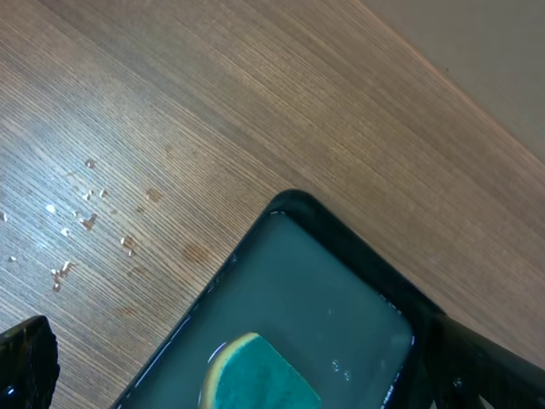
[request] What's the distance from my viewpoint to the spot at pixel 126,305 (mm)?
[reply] Looks like 256 millimetres.
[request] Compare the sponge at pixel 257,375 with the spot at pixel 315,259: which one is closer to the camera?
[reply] The sponge at pixel 257,375 is the nearer one.
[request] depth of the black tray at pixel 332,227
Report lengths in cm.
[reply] Approximately 31.1 centimetres.
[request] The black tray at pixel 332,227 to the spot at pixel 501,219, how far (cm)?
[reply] approx 22.1 centimetres
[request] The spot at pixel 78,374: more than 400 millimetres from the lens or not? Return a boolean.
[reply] false
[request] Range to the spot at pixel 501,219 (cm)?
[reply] About 41.5 centimetres from the camera.
